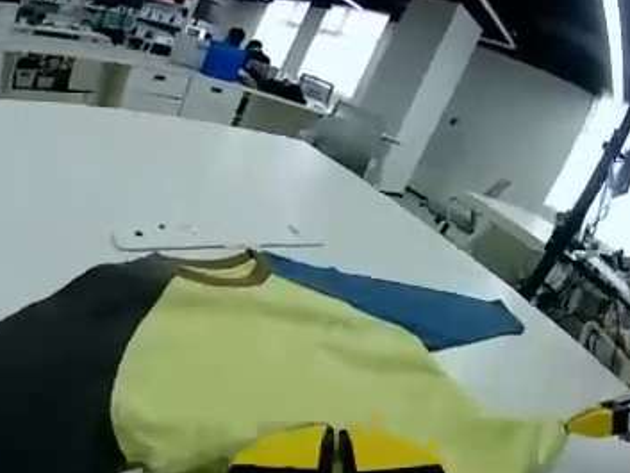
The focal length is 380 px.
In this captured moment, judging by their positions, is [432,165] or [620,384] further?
[432,165]

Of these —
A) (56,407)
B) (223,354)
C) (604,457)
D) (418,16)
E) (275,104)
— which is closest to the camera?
(56,407)

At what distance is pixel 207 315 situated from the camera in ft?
1.019

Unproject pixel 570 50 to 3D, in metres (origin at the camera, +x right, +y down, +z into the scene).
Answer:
(3.108, -2.412, 3.473)

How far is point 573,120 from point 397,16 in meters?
3.007

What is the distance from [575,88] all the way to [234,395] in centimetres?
548.8

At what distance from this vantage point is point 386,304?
1.501ft

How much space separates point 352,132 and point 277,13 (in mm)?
5188

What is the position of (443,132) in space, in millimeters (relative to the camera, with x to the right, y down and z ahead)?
(1857, -1545, 5160)

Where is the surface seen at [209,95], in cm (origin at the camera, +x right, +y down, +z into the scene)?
(-67.5, -91.1, 223.6)

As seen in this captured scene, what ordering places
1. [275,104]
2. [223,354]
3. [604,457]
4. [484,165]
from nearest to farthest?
[223,354], [604,457], [275,104], [484,165]

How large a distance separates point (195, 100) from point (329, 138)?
3.706 ft

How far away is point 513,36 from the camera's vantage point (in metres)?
4.087

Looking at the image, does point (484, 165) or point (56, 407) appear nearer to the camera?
point (56, 407)

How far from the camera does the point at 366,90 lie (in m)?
4.633

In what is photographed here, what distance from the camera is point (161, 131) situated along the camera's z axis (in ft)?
2.491

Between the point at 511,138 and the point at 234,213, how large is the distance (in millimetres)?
5046

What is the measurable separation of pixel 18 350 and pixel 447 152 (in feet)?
18.116

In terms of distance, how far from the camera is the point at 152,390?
21.7 centimetres

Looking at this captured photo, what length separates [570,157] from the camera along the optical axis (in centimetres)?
399.9

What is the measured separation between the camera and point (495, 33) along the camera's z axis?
4200 millimetres

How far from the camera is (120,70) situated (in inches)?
77.11
